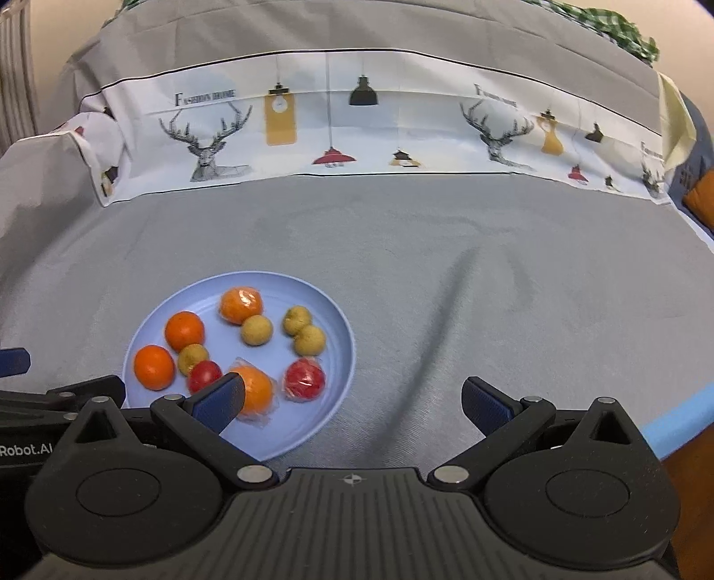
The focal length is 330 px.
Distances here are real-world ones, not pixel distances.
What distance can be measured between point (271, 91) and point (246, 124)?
0.275 feet

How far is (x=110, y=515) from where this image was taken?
1.42 inches

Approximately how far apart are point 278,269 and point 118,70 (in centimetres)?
60.3

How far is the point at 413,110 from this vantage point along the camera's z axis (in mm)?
593

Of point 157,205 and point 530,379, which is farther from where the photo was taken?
point 157,205

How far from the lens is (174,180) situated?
1.805 feet

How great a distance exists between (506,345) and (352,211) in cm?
27.8

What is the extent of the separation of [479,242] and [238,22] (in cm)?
61.8

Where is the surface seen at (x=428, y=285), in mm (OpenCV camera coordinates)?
(80, -15, 355)

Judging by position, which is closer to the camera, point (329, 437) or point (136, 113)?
point (329, 437)

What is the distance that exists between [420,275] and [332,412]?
0.203 m

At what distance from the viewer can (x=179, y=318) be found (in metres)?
0.264

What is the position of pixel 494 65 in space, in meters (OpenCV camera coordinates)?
(0.302, -0.504, 0.545)

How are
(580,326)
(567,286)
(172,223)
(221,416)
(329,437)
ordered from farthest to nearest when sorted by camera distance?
(172,223), (567,286), (580,326), (329,437), (221,416)

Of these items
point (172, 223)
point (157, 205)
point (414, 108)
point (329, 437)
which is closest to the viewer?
point (329, 437)

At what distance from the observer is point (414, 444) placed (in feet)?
0.733

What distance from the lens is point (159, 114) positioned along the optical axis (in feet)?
1.692

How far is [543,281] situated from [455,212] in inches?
6.80

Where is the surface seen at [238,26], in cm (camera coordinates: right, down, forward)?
(-22.8, -53.9, 46.7)

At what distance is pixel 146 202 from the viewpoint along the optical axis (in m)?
0.487

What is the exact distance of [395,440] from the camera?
0.225m

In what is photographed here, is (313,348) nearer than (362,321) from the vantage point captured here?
Yes

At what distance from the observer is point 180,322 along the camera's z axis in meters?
0.263
